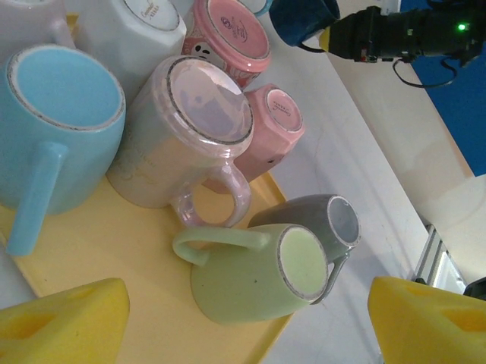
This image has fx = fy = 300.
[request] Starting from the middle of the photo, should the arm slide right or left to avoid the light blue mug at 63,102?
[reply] Right.
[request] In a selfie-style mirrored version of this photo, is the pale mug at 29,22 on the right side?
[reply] Yes.
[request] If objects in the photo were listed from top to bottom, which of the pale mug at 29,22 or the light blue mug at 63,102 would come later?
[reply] The light blue mug.
